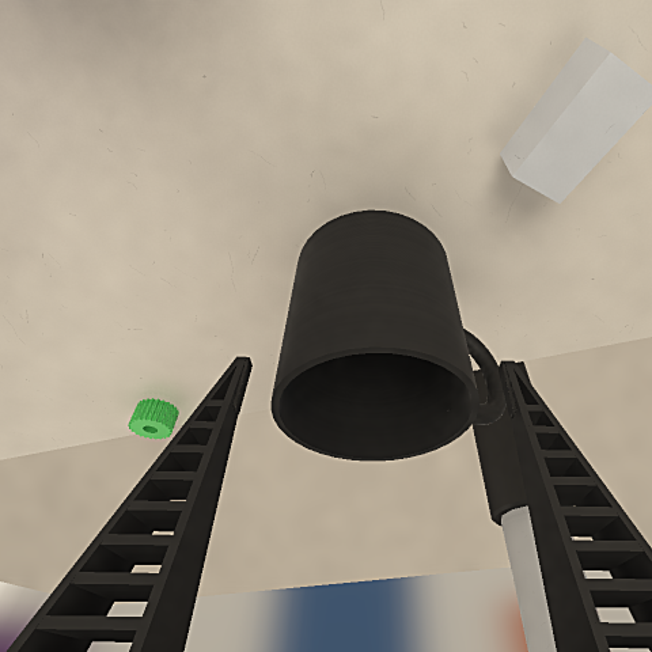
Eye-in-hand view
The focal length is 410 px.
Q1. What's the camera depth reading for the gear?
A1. approx. 29.9 centimetres

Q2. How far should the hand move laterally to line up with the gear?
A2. 16.4 centimetres left

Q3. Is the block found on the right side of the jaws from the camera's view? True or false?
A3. true

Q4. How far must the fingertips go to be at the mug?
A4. approx. 2.1 centimetres

